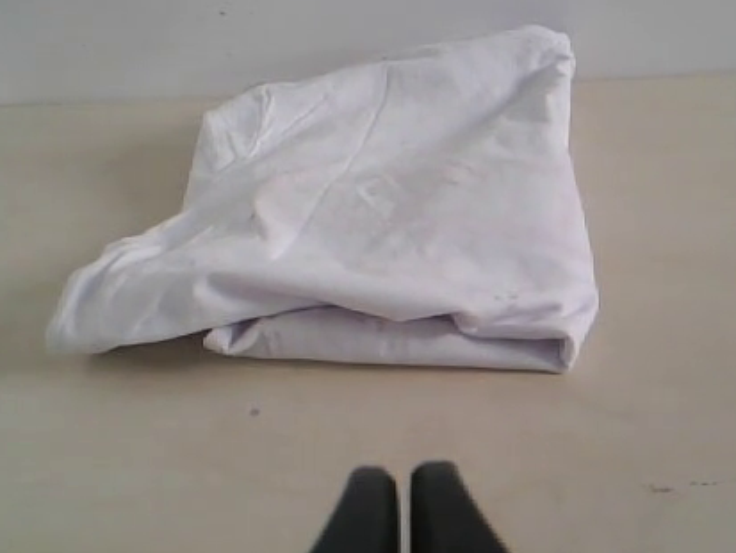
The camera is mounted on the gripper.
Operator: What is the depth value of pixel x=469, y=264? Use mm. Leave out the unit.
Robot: 419
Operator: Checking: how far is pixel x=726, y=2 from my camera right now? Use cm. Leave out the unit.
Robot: 60.4
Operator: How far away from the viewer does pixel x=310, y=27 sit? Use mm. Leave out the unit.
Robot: 658
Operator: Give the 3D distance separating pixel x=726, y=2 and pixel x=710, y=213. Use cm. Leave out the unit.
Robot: 20.0
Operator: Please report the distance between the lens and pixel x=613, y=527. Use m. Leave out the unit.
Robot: 0.324
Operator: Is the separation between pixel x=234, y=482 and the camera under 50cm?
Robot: yep
